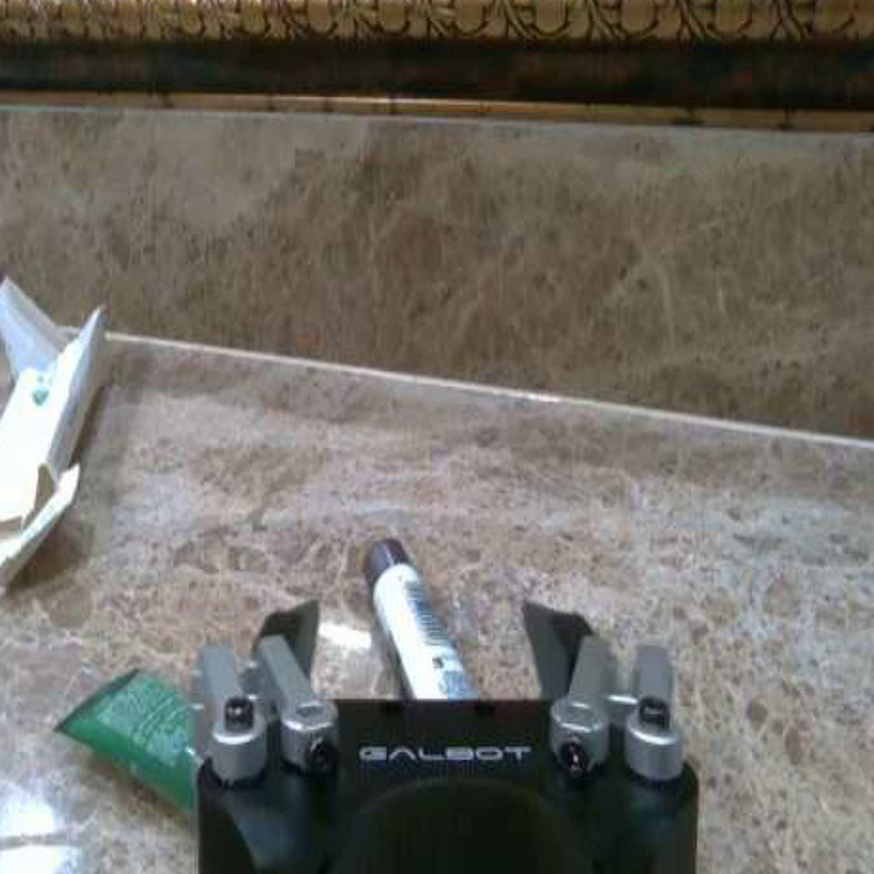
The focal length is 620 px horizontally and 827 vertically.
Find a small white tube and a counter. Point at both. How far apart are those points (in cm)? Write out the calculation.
Small white tube: pixel (414, 627), depth ≈ 24.3 cm
Counter: pixel (692, 534), depth ≈ 30.0 cm
Difference across the image ≈ 13.9 cm
Depth difference = 30.0 − 24.3 = 5.7 cm
Total distance = √(difference across the image² + depth difference²) = √(13.9² + 5.7²) = 15.0 cm
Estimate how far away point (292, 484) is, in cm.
34.0
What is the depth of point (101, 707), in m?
0.23
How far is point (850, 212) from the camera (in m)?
0.30
